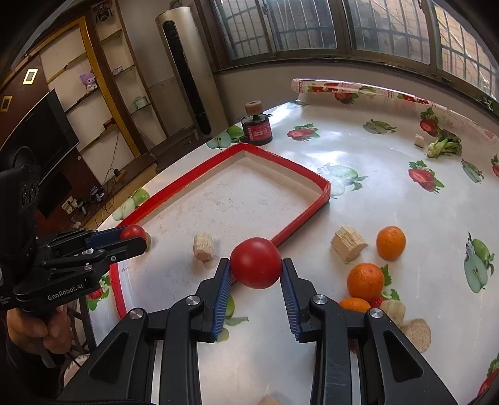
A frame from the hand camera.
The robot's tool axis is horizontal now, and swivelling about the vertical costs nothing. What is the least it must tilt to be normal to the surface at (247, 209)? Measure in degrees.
89°
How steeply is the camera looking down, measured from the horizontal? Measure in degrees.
43°
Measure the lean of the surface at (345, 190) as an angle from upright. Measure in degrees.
90°
